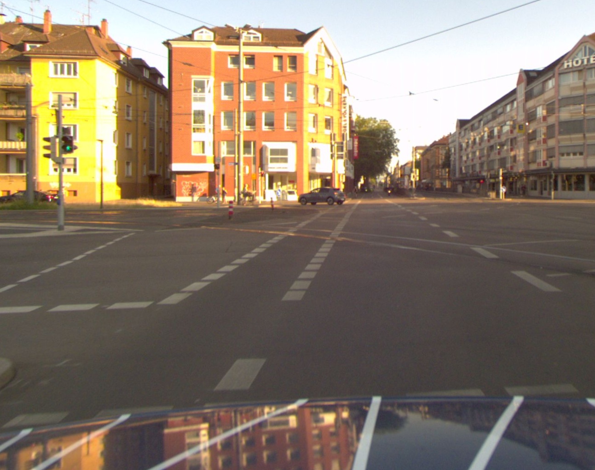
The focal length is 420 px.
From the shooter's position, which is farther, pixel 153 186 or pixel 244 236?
pixel 153 186

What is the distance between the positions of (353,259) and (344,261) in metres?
0.25

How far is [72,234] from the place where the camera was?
15.3m

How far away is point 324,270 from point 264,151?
3960 cm

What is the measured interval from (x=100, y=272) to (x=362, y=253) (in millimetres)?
5405

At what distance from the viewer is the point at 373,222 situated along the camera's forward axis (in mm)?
18122

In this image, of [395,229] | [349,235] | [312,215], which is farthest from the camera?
[312,215]

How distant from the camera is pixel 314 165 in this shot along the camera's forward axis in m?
46.7

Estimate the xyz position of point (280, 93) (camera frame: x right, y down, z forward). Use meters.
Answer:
(-1.51, -15.48, 45.40)

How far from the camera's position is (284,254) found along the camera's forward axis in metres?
10.3

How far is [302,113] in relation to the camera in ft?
149

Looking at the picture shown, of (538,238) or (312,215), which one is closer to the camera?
(538,238)

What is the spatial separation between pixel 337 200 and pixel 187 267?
24.9 meters

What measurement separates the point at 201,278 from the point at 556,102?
54121 mm

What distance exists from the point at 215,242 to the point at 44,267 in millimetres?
4023

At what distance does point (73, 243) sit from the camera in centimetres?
1354

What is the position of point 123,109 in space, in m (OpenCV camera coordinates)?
(-19.16, -14.51, 51.16)

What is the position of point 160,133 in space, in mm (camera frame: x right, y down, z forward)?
(-17796, -14038, 60331)

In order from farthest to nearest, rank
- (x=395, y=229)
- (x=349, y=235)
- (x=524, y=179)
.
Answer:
(x=524, y=179) > (x=395, y=229) > (x=349, y=235)

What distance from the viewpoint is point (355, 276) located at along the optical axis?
769 centimetres

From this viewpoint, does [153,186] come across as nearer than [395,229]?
No

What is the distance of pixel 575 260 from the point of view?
27.0 ft

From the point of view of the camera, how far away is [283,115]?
4572 centimetres
